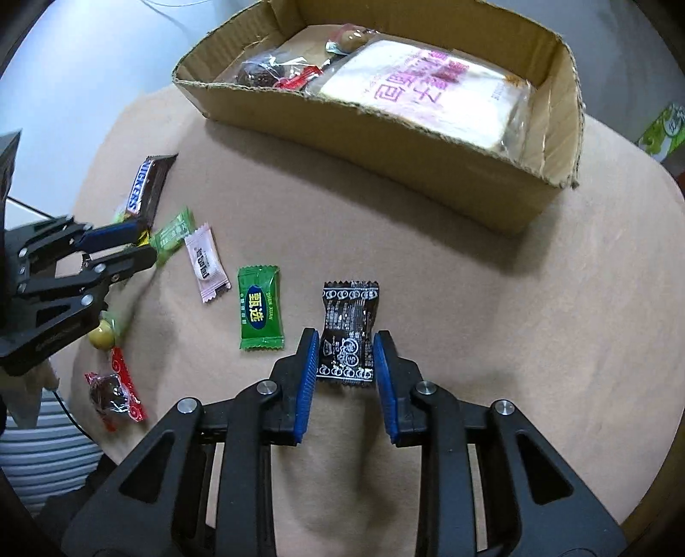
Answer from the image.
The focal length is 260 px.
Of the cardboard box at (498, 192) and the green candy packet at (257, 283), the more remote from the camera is the green candy packet.
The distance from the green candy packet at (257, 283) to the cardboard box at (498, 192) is 12.5 centimetres.
